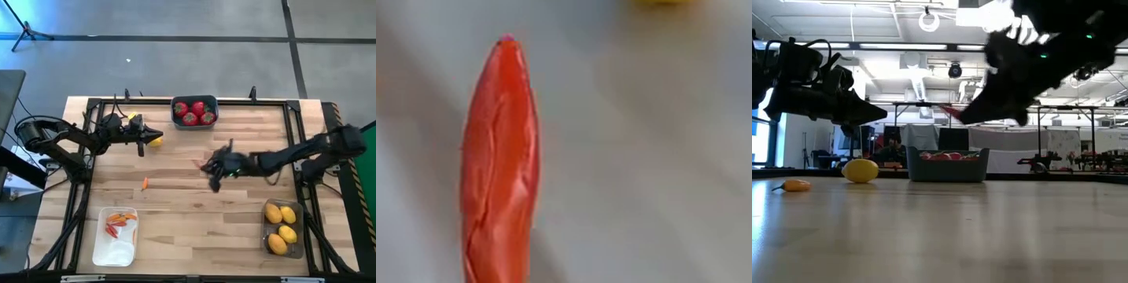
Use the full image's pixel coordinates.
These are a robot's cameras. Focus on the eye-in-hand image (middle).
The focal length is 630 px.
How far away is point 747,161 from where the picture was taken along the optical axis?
261mm

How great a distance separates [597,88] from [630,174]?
0.173 ft

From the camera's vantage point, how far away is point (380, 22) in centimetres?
35.0

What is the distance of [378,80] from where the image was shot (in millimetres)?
316

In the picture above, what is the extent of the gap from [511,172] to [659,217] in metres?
0.148

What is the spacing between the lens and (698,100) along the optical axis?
286mm

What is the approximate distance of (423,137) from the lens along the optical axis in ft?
0.933

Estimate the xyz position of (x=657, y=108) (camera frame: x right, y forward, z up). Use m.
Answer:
(0.038, 0.285, 0.013)

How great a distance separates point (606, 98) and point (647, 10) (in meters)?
0.063

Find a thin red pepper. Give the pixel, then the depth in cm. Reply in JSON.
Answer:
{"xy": [497, 180], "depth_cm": 10.4}

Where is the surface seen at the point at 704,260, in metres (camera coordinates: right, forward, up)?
(0.048, 0.231, -0.042)

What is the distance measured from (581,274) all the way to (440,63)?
142 millimetres

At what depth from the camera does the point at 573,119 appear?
0.284m

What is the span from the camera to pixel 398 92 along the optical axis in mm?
307

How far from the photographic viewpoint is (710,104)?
28.3cm
